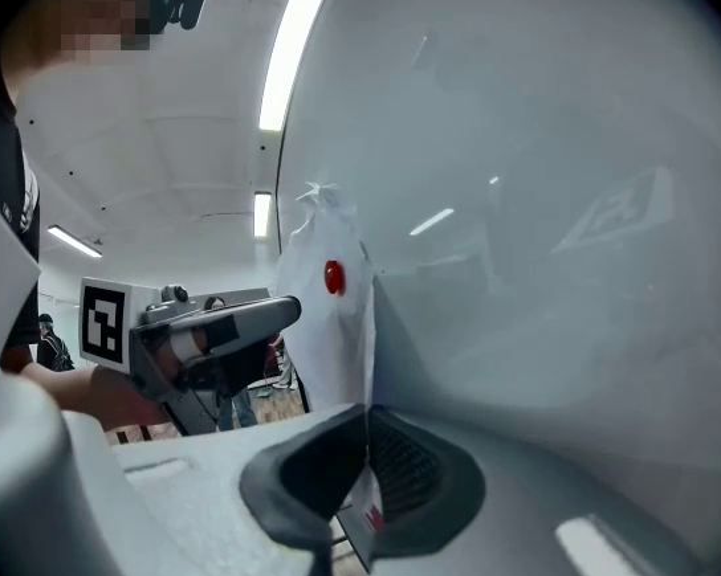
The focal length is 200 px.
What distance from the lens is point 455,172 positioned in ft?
0.205

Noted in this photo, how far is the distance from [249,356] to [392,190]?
0.197m

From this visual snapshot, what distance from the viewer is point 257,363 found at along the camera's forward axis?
18.9 cm

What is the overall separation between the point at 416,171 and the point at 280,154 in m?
0.704

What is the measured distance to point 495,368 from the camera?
5.5 cm

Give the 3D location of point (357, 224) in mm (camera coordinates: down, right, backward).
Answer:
(-43, -2, -135)

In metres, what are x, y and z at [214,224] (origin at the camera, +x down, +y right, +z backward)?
(-1.380, -3.076, -3.665)

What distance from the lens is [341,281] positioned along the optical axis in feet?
0.541

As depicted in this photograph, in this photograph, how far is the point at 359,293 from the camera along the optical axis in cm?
14.4

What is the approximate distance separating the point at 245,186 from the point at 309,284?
12.542 feet

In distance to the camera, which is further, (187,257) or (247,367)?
(187,257)

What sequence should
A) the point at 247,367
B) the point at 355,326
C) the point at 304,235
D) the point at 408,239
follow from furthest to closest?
the point at 304,235 > the point at 247,367 > the point at 355,326 > the point at 408,239

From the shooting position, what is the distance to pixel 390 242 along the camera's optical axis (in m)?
0.103

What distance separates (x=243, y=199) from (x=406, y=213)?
420.7 centimetres

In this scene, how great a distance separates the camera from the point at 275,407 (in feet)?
8.952

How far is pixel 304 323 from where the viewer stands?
0.249 meters

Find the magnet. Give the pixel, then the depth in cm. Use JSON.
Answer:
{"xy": [332, 277], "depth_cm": 17.0}

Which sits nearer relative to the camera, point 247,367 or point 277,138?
point 247,367
